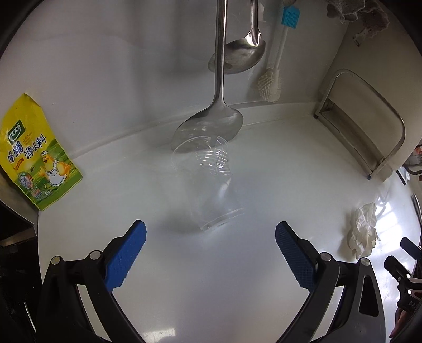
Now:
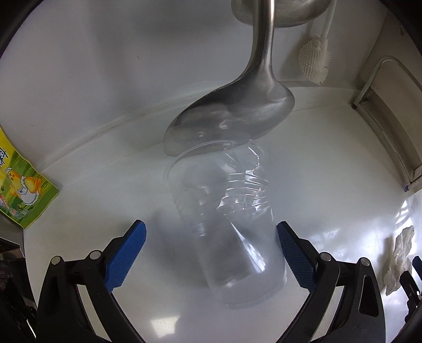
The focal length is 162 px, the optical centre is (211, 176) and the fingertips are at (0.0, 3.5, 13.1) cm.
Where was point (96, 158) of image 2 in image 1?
[121, 151]
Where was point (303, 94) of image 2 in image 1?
[266, 110]
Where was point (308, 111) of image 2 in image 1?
[273, 123]
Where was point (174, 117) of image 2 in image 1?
[177, 127]
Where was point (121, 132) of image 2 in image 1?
[142, 134]
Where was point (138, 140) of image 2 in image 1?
[154, 140]
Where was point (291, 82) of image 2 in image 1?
[255, 102]
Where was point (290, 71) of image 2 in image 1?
[254, 94]
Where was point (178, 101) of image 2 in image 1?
[178, 118]
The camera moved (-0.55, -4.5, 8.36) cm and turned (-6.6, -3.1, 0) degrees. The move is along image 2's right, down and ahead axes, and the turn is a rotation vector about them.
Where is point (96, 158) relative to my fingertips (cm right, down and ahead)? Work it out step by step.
In image 1: (121, 151)
Lens distortion: too large to triangulate
Estimated depth ≈ 14.2 cm
Right of the camera ≈ -12.3 cm
Down from the camera ≈ -2.0 cm
Offset = (right, down, depth) - fingertips = (-12.3, -2.0, 14.2) - (0.0, 3.5, 13.1) = (-12.3, -5.5, 1.1) cm
Would the fingertips close on that exact spot? no
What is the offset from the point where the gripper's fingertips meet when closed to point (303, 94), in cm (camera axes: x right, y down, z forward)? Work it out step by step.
In image 1: (266, 110)
Lens distortion: too large to triangulate
Estimated depth ≈ 17.3 cm
Right of the camera ≈ 12.6 cm
Down from the camera ≈ -11.1 cm
Offset = (right, down, depth) - fingertips = (12.6, -11.1, 17.3) - (0.0, 3.5, 13.1) = (12.6, -14.6, 4.2) cm
Would the fingertips close on that exact spot? no
